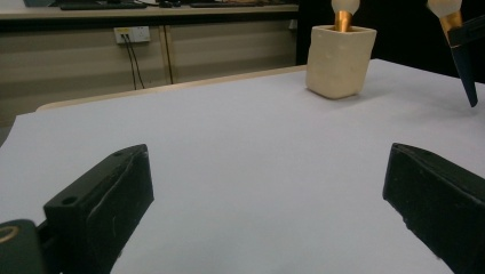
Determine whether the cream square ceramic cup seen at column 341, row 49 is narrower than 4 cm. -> no
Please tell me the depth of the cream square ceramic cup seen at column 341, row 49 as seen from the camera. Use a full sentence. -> Looking through the camera, the cream square ceramic cup seen at column 341, row 49 is about 37.7 cm away.
